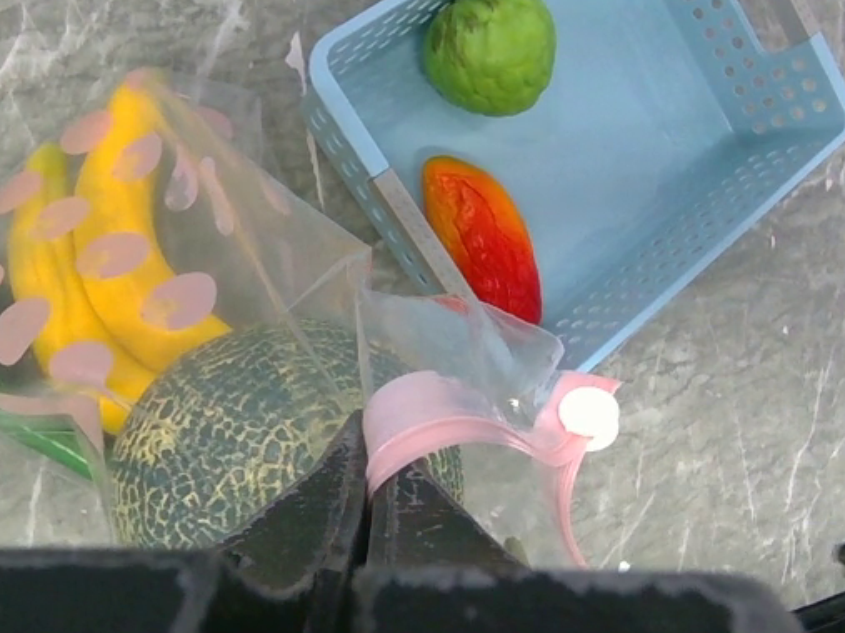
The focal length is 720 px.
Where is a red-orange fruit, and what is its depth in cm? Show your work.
Pixel: (482, 239)
Edge pixels: (435, 157), (541, 321)
Apparent size = √((541 - 435)² + (321 - 157)²) = 195 px
Actual size ≈ 11.2 cm
Distance from the camera = focal length × actual size / apparent size = 720 × 11.2 / 195 = 41.4 cm
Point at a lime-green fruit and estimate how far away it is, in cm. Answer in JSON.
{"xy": [490, 47], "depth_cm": 37.4}
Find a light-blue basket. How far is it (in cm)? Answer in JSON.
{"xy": [740, 157], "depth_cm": 50.9}
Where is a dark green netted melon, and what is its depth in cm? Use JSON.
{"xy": [225, 428], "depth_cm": 20.8}
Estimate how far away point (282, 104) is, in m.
0.41
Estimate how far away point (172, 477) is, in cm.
20.6
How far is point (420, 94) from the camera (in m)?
0.43
